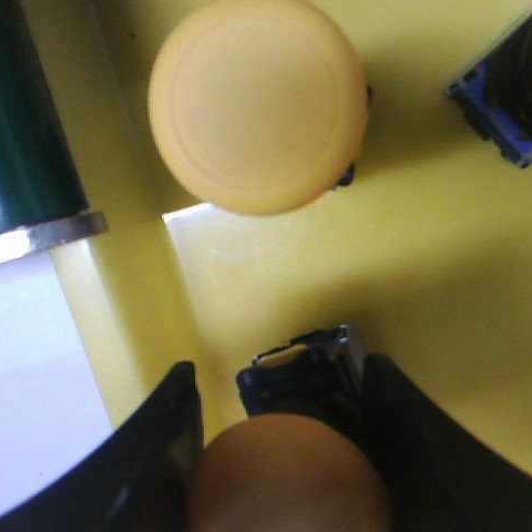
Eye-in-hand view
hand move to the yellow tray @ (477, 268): 0.06m right, 0.01m up and 0.06m forward.
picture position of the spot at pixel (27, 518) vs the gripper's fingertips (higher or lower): Lower.
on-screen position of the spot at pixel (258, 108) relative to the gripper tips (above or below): Above.
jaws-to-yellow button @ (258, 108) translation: 0.01m left, 0.06m up and 0.00m forward.
